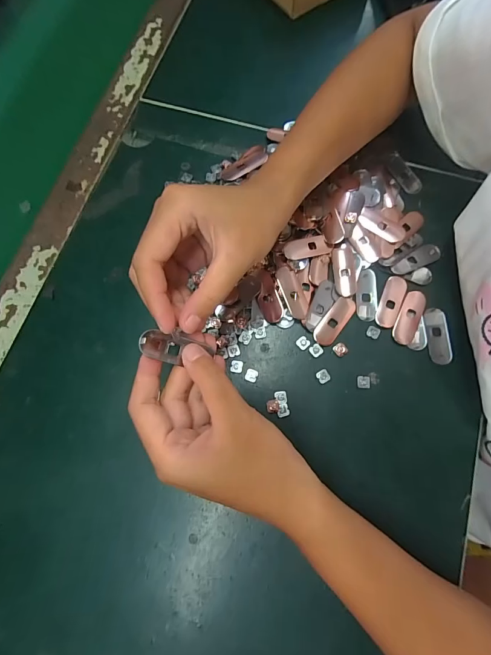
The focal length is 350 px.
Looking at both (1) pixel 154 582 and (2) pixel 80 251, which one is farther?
(2) pixel 80 251

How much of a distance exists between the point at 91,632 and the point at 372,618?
196 mm

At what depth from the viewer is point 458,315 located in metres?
0.301

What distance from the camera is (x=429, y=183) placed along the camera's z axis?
0.346m

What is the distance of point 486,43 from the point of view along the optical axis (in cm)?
22.7

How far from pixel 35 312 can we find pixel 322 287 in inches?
10.23

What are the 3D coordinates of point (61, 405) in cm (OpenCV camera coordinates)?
(-15.4, 6.6, 29.8)

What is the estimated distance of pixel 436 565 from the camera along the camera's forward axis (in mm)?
245

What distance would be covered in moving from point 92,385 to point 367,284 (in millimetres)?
257

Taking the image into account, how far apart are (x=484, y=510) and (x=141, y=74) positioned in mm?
588

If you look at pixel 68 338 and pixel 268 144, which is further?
pixel 268 144

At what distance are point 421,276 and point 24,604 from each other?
408 mm

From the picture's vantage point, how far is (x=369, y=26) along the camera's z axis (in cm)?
42.4

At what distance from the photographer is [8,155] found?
18.49 inches

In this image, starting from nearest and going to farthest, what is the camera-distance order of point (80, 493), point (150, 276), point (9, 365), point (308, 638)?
point (150, 276), point (308, 638), point (80, 493), point (9, 365)

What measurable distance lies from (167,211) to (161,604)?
0.273m

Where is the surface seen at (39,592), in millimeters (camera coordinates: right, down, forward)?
(-151, 193, 259)

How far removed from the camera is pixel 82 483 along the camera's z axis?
28.1 cm

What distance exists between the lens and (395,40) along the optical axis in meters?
0.297

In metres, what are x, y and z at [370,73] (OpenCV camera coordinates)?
(0.104, -0.211, 0.290)

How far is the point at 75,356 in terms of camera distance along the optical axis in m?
0.309

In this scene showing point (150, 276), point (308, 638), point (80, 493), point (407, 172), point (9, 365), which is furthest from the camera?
point (407, 172)

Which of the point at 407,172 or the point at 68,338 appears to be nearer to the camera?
the point at 68,338
